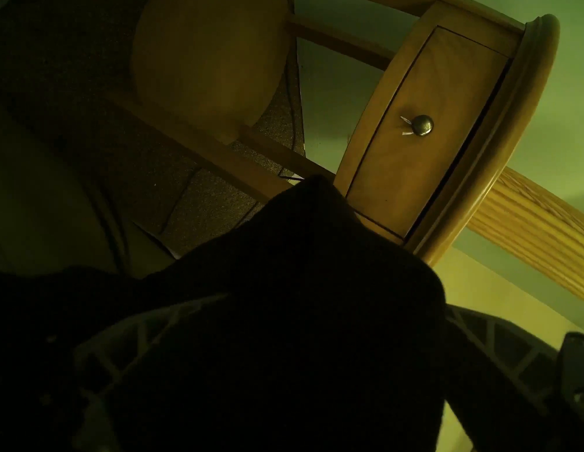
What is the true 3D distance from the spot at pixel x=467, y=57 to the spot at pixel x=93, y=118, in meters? Around 0.624 meters.
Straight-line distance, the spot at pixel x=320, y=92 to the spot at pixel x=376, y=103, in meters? Around 0.836 meters.
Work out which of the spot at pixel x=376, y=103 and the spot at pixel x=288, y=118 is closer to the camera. The spot at pixel x=376, y=103.
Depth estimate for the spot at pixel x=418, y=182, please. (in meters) Around 0.252 meters.
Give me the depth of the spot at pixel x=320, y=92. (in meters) Around 1.004 meters.
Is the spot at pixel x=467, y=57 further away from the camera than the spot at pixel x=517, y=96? Yes.
